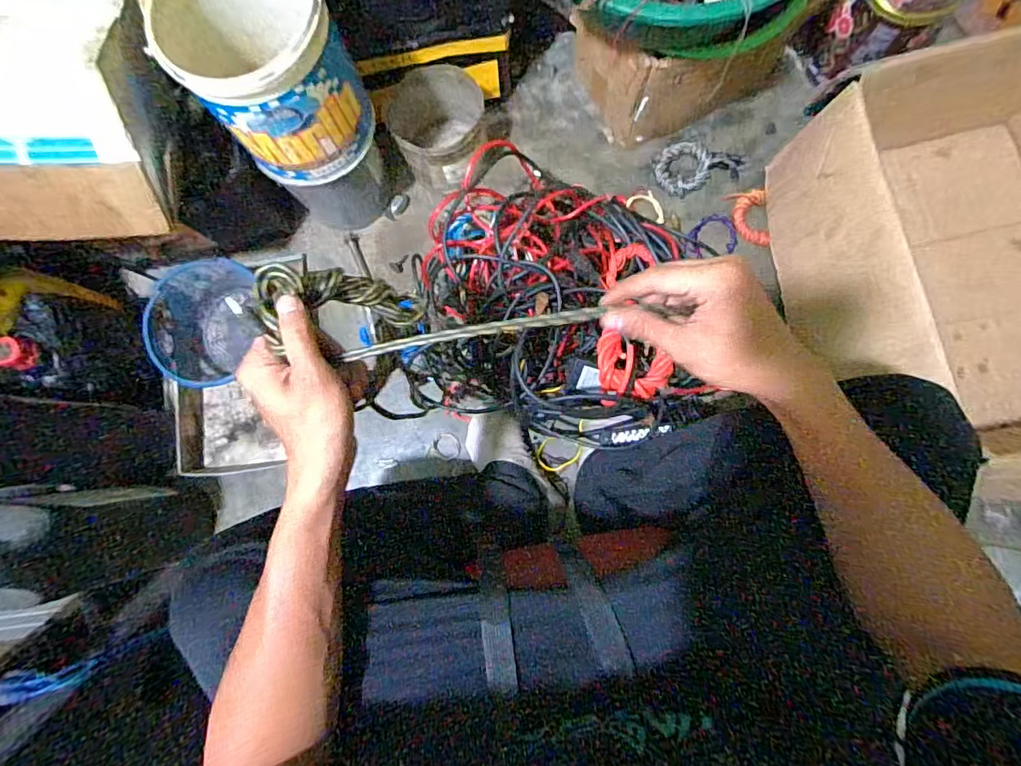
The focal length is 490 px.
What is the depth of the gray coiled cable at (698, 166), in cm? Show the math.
Edge pixels: (658, 187), (741, 156)
Actual size ≈ 14.5 cm
Size in the image = √((741 - 658)² + (187 - 156)²) = 89 px
Depth = focal length × actual size / size in the image = 490 × 14.5 / 89 = 79.8 cm
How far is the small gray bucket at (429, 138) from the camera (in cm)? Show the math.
Edge pixels: (439, 64), (439, 195)
Actual size ≈ 20.9 cm
Size in the image = 195 - 64 = 131 px
Depth = focal length × actual size / size in the image = 490 × 20.9 / 131 = 78.2 cm
